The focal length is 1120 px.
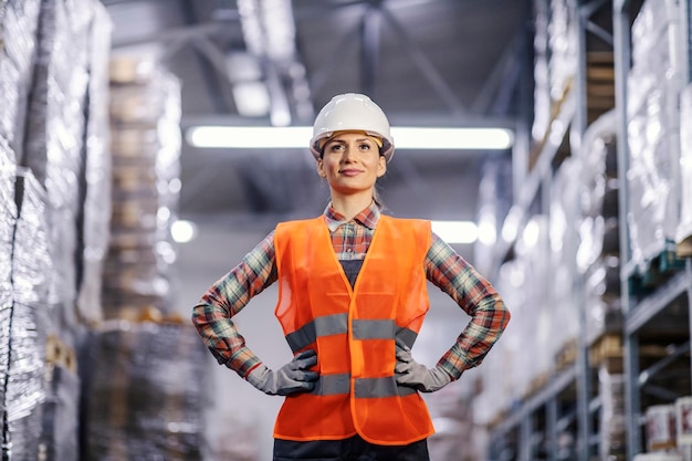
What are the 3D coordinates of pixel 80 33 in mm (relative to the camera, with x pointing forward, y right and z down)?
(6805, -1612, -1193)

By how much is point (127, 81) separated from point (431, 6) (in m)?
5.71

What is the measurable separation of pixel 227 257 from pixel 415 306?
774 inches

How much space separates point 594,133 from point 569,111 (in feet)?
4.63

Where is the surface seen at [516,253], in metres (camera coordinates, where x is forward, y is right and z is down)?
(13.33, 2.03, 0.28)

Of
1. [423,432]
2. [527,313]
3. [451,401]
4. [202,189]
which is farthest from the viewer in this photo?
[202,189]

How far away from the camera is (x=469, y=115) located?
1516 cm

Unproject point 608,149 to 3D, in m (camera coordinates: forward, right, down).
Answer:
(7.82, 1.83, -0.56)

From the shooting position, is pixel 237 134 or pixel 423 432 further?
pixel 237 134

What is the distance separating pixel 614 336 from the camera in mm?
7742

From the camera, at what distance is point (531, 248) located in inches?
449

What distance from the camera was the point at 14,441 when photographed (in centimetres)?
470

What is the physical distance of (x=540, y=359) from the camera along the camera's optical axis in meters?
10.7

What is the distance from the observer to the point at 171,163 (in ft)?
30.5

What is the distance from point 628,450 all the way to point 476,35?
26.9ft

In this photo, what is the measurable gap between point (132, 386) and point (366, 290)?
429 centimetres

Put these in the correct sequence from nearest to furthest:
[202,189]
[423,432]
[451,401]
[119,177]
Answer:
[423,432], [119,177], [451,401], [202,189]

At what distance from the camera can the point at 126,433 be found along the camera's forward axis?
22.9 feet

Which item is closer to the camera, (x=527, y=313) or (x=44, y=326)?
(x=44, y=326)

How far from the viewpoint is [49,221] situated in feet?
18.3

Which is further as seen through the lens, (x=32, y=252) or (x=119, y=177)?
(x=119, y=177)

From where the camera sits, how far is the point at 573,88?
929cm

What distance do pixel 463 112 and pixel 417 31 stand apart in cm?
124
